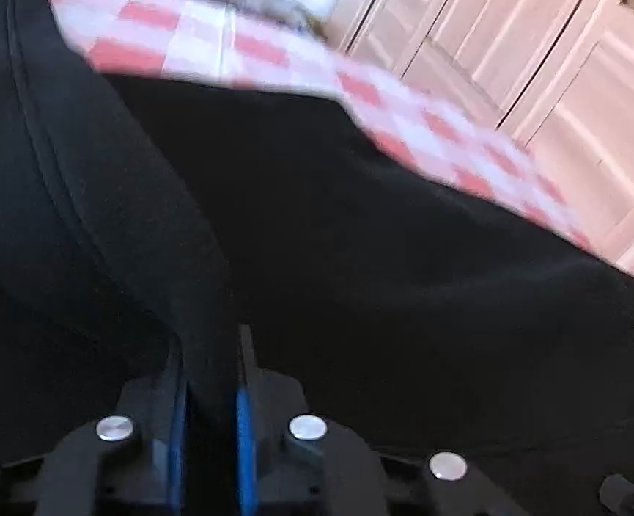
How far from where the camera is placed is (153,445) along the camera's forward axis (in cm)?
7.4

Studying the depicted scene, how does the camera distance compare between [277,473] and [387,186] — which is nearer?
[277,473]

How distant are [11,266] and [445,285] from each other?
0.207 meters

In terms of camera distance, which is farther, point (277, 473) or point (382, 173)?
point (382, 173)

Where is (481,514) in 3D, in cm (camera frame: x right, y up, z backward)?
(2.9, -4.1, -6.2)

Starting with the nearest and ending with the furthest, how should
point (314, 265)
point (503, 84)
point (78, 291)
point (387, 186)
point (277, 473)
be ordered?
point (277, 473) → point (78, 291) → point (314, 265) → point (387, 186) → point (503, 84)

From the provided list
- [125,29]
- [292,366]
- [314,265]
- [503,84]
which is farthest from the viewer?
[503,84]

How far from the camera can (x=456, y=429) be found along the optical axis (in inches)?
7.57

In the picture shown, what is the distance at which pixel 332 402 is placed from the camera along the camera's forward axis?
17.2cm

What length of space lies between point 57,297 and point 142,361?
1.41 inches

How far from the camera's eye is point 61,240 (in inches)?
5.06

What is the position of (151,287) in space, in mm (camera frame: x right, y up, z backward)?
(-46, -9, -120)

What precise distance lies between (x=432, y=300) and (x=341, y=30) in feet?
4.993

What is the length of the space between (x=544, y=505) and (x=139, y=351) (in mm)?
211

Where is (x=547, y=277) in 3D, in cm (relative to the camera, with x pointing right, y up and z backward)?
(16.7, -1.5, -29.4)

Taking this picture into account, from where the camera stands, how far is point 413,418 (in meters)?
0.185

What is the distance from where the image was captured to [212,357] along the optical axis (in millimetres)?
107

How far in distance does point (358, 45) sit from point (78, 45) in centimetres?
125.0

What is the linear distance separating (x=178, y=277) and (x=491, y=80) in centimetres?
86.7

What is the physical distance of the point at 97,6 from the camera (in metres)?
0.331

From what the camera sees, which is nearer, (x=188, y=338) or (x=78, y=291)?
(x=188, y=338)

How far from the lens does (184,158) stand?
21.4cm

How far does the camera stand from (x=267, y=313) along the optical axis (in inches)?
7.13
